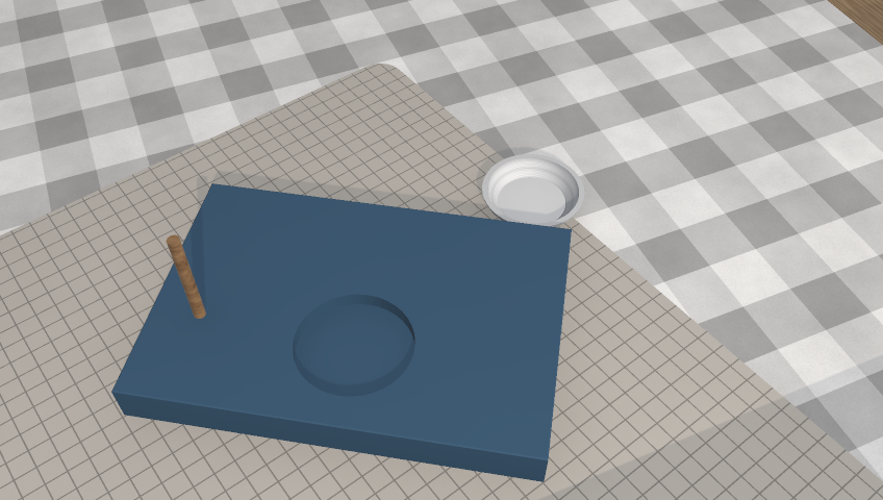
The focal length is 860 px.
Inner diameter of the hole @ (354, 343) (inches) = 2.0
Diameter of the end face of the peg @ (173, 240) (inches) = 0.2
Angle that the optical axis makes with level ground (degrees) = 50
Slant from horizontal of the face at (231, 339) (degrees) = 0
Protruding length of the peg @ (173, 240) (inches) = 1.9
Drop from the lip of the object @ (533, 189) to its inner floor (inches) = 0.3
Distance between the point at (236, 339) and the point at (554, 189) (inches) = 7.0
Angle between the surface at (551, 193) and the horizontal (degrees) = 0
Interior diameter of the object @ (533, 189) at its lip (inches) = 1.8
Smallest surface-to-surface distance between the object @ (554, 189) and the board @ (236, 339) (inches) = 0.2
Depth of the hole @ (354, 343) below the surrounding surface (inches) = 0.3
